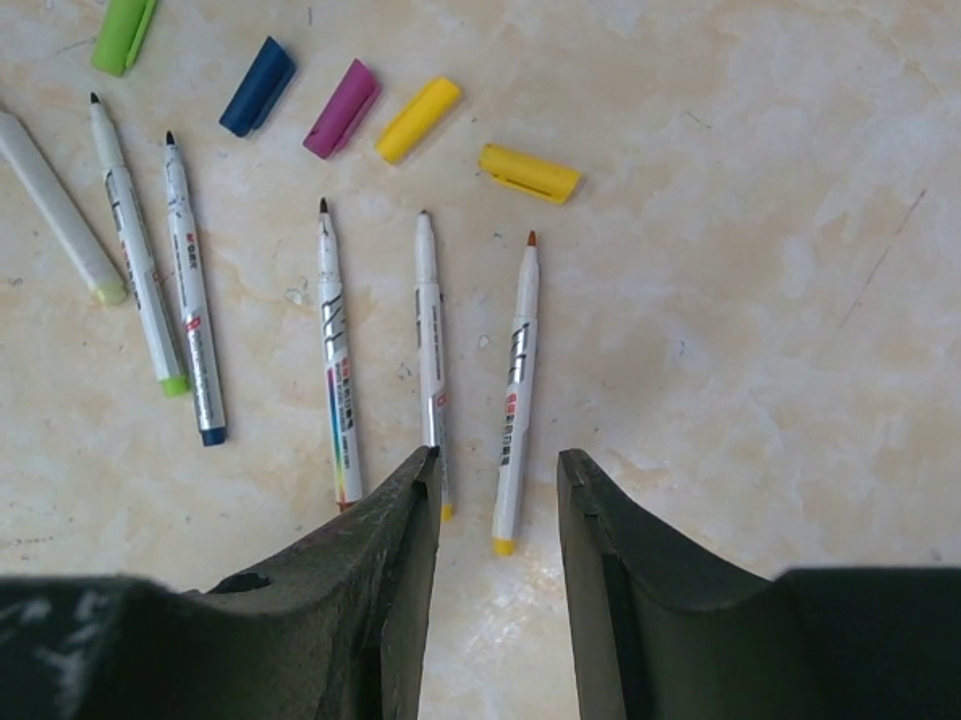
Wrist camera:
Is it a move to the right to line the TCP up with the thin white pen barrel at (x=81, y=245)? No
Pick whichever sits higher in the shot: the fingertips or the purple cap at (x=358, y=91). The purple cap at (x=358, y=91)
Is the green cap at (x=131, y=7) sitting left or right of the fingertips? Left
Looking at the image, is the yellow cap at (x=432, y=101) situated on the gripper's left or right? Left
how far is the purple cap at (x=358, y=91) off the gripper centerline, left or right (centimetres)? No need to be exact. Left by 6 cm
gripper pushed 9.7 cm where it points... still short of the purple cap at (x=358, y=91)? Yes
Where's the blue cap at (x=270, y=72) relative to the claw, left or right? Left
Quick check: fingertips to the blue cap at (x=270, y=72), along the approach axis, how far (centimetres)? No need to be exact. 18 cm
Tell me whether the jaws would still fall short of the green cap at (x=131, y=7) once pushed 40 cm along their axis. No
